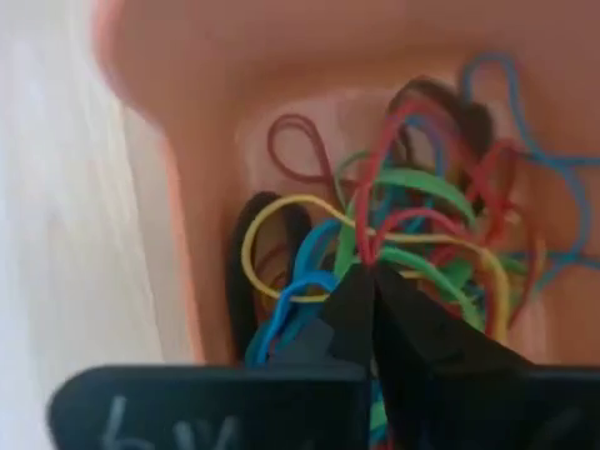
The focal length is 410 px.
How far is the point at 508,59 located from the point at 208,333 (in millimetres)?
136

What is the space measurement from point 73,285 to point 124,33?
0.361 ft

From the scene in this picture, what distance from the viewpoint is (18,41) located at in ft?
0.521

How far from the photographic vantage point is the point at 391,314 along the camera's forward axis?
77 mm

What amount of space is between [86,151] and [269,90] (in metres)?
0.074

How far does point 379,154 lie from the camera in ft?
0.487

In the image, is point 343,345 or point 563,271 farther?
point 563,271

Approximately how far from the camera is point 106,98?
0.160 m

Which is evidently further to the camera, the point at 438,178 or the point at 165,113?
the point at 438,178

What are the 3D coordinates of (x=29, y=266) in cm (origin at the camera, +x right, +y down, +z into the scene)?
(-10.3, 1.6, 16.0)

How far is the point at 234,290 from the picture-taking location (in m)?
0.139

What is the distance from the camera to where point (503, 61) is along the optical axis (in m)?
0.141

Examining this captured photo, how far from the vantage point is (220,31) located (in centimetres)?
11.1

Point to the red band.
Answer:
(360, 231)

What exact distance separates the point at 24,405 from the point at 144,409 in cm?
16.4

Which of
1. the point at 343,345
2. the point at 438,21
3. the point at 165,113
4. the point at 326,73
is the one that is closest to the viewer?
the point at 343,345

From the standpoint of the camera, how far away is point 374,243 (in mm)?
130

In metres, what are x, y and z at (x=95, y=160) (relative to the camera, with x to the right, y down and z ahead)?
(-0.078, -0.025, 0.160)
